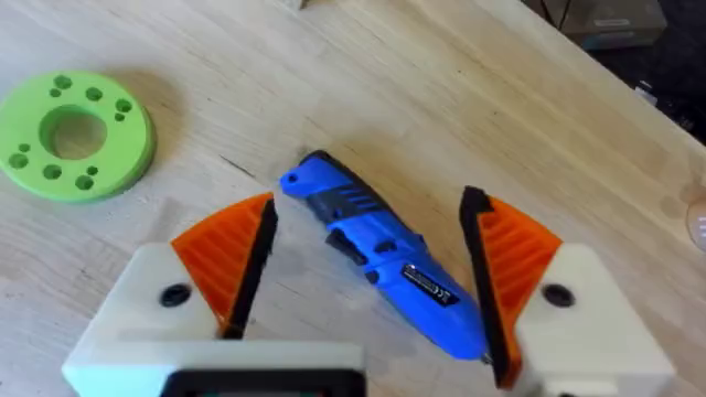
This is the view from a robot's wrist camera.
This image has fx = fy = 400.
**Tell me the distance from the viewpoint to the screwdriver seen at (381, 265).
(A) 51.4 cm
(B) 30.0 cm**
(B) 30.0 cm

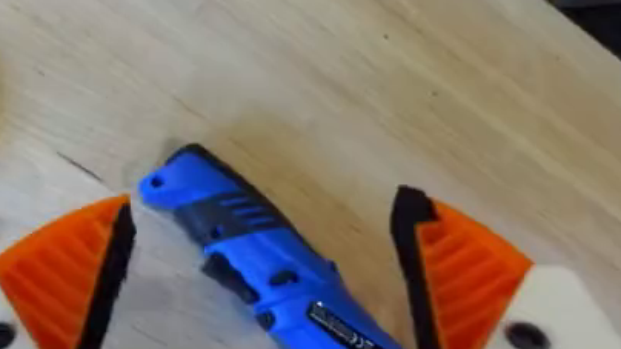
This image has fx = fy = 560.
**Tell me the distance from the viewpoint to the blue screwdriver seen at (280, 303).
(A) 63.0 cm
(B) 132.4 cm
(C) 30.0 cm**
(C) 30.0 cm

